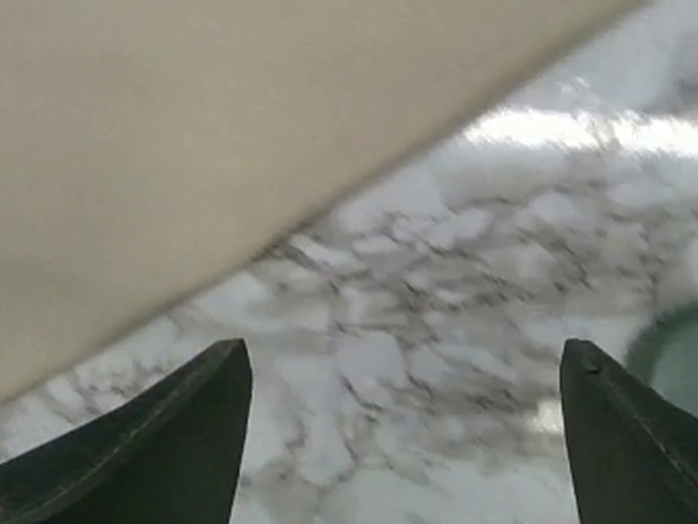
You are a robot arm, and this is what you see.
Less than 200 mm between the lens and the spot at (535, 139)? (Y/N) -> N
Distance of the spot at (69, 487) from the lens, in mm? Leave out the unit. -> 87
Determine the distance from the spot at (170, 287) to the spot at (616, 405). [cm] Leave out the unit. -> 40.5
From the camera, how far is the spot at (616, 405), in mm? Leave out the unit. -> 107
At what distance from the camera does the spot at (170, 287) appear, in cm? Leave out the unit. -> 48.7
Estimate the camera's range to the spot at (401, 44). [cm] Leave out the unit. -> 38.0
